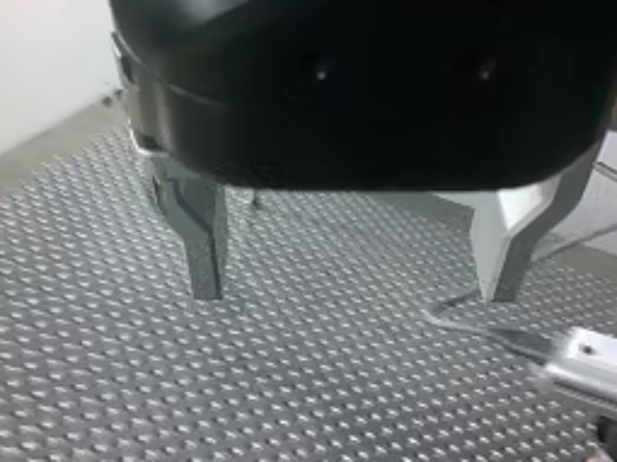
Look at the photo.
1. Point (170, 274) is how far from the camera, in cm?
64.4 cm.
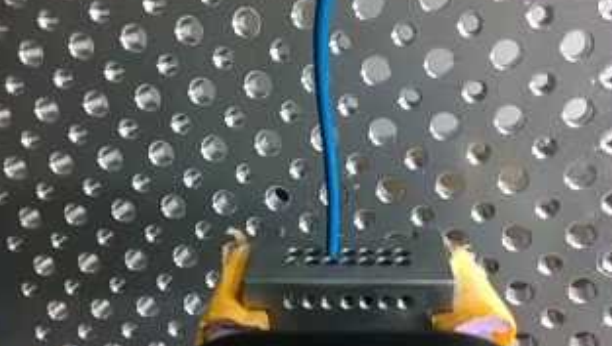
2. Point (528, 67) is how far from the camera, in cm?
17.8 cm.
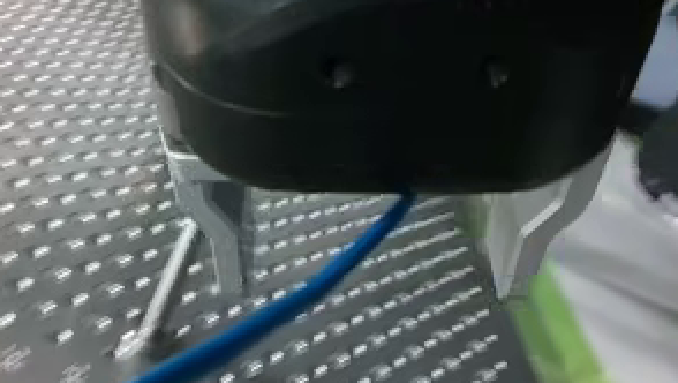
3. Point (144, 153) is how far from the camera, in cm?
36.6 cm.
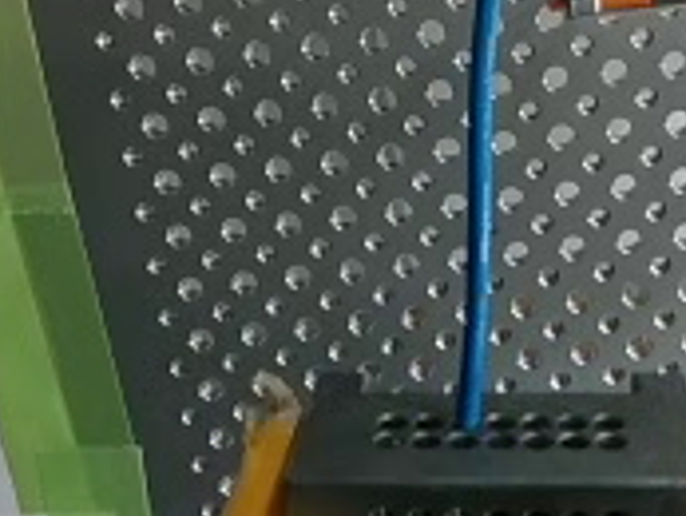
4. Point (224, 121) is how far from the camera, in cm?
42.5 cm.
